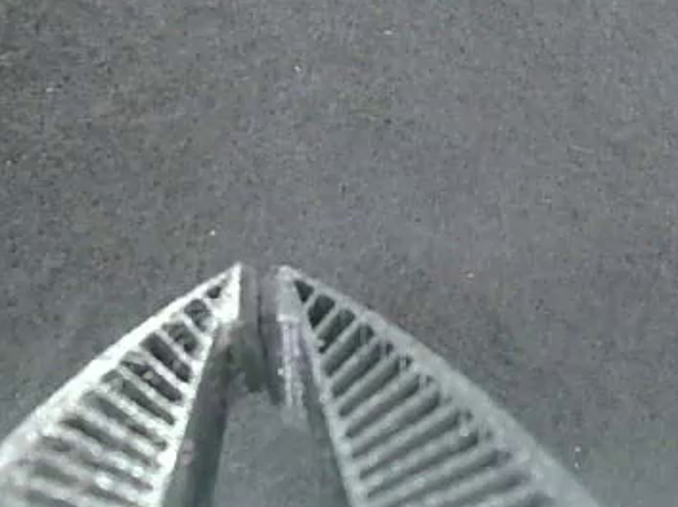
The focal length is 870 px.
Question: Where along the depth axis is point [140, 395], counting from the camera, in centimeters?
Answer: 10.5

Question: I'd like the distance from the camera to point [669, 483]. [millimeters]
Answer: 193

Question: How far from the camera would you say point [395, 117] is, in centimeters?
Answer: 19.3

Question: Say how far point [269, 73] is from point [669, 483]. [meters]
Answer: 0.123

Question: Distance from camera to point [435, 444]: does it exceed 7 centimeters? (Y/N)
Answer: Y

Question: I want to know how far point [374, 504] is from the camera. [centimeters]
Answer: 9.2

